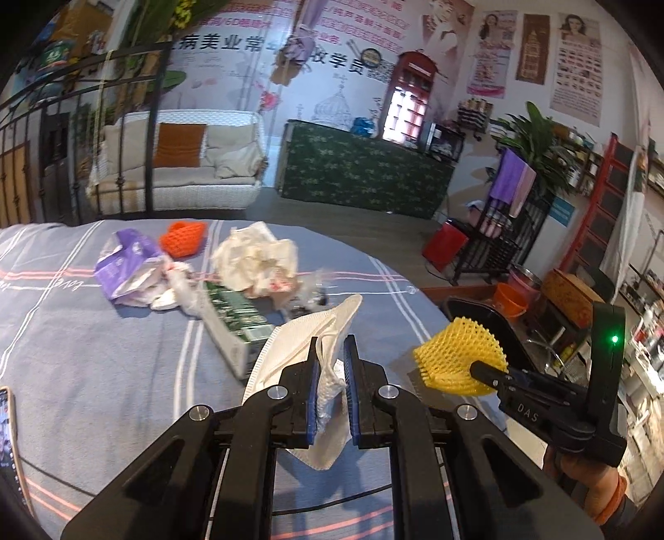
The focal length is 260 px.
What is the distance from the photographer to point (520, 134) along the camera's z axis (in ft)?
5.25

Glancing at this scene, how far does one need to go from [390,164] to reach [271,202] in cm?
126.4

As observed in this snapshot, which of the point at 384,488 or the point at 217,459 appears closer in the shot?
the point at 217,459

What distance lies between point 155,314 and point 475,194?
3.01m

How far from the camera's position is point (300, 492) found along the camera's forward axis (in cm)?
14.8

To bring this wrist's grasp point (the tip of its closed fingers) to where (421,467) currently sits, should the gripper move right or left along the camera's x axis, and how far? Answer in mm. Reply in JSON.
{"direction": "right", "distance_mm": 21}

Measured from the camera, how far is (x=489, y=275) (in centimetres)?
190.7

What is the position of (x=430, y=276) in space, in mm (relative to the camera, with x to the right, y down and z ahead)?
(666, -21, 1671)

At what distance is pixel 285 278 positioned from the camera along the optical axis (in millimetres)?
292

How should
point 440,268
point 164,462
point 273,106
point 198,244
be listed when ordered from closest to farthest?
point 164,462 → point 198,244 → point 440,268 → point 273,106

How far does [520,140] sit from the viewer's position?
1.59 meters

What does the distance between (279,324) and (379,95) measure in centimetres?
295.0

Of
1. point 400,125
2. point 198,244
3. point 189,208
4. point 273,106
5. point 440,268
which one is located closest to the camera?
point 198,244

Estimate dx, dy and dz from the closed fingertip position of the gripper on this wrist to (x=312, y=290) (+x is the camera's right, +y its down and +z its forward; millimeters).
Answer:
(-27, -21, 198)

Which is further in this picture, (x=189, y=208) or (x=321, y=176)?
(x=321, y=176)

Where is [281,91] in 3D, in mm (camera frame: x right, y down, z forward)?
(-520, -1869, 1987)

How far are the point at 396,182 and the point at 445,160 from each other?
81.1 centimetres

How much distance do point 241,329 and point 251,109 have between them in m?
2.59

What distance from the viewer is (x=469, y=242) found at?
59.79 inches

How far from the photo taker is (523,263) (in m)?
1.96

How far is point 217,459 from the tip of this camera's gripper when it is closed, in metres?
0.09

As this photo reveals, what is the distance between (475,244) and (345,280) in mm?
1567

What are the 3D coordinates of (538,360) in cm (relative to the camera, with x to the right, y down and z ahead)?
(150.2, 59.5, 134.5)

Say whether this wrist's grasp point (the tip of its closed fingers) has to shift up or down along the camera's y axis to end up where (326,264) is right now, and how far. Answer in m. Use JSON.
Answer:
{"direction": "up", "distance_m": 0.062}

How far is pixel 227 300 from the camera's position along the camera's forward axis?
25.5cm

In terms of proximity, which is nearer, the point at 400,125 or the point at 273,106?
the point at 273,106

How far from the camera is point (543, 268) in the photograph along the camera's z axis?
176.7 centimetres
